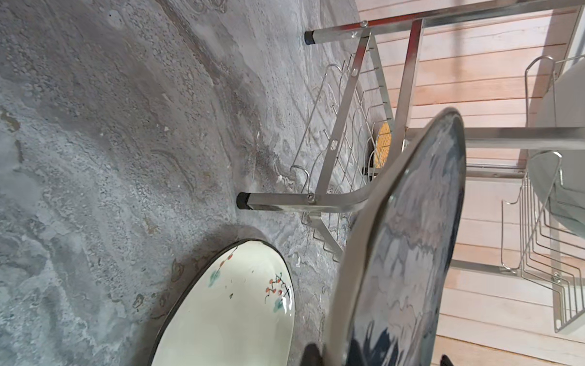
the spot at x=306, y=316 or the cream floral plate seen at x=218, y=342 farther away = the spot at x=306, y=316
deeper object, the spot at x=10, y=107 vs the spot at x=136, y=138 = the spot at x=136, y=138
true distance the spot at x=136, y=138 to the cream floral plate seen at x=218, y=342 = 7.0 in
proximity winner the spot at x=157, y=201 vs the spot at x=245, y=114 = the spot at x=157, y=201
